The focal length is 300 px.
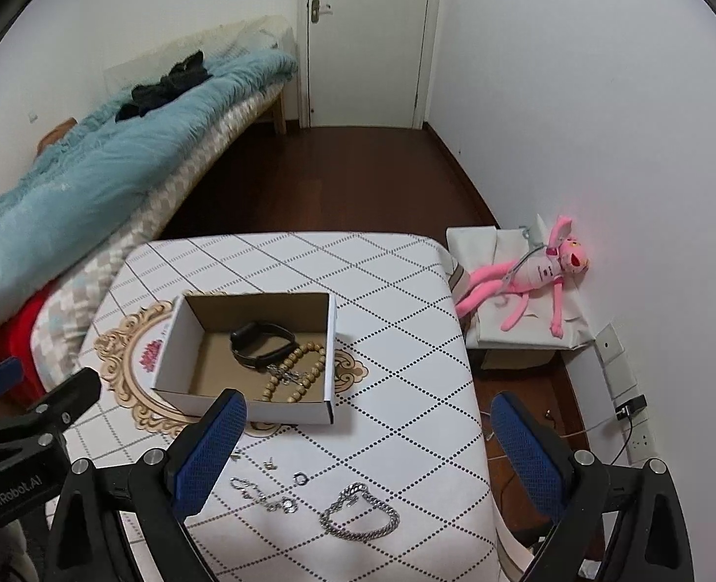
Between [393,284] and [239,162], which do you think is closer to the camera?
[393,284]

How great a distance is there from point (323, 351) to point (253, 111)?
1.294 m

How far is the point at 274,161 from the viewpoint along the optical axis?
1.626 m

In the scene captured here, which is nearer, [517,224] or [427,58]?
[517,224]

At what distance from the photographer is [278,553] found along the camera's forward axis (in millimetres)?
193

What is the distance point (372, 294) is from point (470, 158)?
129.4cm

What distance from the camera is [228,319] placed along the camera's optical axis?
1.096ft

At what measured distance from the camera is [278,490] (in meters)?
0.238

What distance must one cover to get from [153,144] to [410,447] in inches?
31.15

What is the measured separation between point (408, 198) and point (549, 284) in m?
0.840

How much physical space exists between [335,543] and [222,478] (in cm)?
12.9

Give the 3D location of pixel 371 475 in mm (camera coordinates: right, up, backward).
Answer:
(12, -177, -252)

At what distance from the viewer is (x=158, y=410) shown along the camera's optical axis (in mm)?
279

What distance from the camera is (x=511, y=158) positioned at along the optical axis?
3.159 feet

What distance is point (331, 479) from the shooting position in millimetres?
248

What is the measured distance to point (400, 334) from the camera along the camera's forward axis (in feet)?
1.184

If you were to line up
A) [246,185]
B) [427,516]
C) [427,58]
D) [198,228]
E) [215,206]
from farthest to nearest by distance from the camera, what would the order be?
1. [427,58]
2. [246,185]
3. [215,206]
4. [198,228]
5. [427,516]

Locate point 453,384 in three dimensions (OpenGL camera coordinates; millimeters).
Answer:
(107, -105, -316)

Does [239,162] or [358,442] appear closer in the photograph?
[358,442]

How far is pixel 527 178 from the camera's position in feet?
2.881

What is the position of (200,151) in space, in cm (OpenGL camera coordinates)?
(-48.7, 43.4, -77.4)

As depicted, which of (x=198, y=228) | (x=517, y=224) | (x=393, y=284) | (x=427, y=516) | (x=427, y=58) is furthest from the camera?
(x=427, y=58)

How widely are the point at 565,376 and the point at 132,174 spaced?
119.6 centimetres
